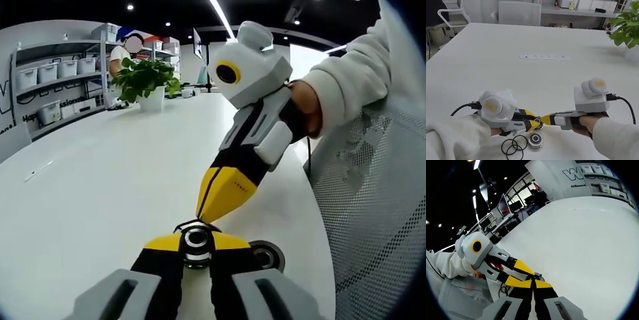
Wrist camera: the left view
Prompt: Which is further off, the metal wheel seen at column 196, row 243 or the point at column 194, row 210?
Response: The point at column 194, row 210.

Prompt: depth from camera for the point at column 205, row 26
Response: Approximately 143.0 in.

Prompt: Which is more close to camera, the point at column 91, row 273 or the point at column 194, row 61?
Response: The point at column 91, row 273.

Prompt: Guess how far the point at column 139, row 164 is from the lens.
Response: Approximately 10.6 in.

